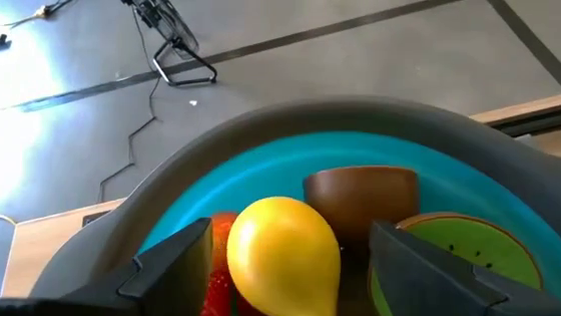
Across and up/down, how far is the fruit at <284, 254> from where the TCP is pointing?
Left by 0.1 inches, down by 0.2 inches.

